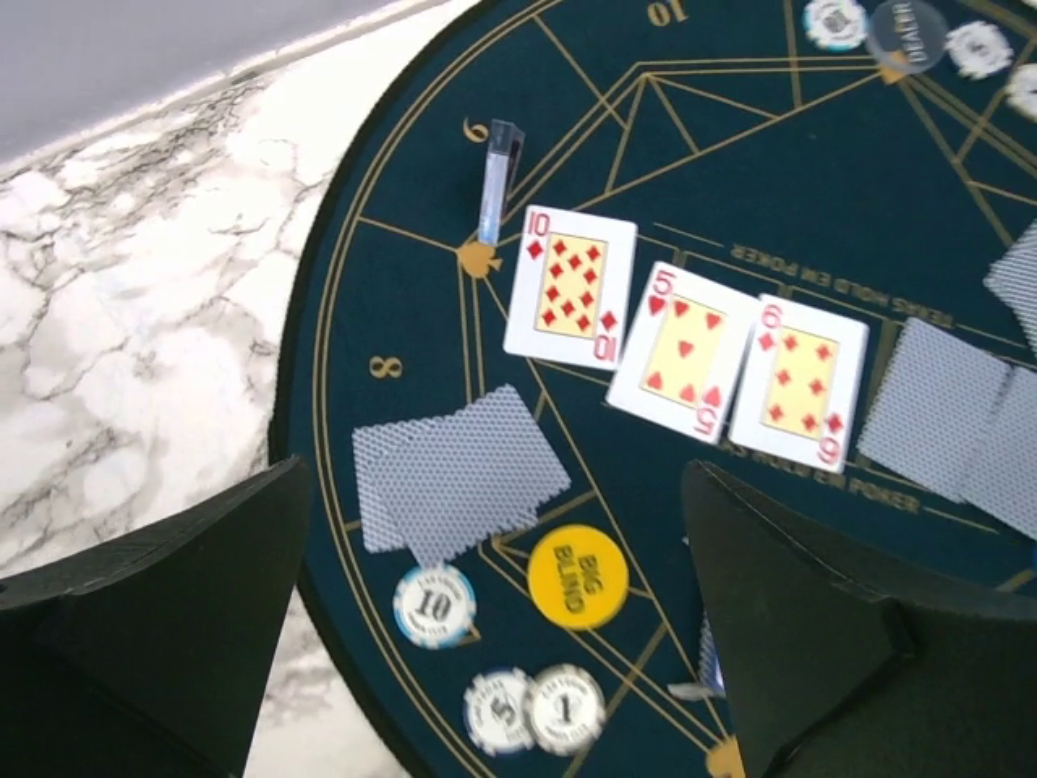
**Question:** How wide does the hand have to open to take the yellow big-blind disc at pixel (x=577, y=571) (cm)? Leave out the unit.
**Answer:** 5.2

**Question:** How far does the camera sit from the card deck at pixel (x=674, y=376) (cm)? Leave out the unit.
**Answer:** 34.7

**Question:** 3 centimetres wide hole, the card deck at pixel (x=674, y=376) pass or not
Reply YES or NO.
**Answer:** NO

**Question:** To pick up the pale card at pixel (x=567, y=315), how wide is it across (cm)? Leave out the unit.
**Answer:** 6.4

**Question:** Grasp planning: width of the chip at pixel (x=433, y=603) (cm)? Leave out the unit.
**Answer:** 4.0

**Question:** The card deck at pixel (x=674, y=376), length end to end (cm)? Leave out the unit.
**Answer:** 8.7

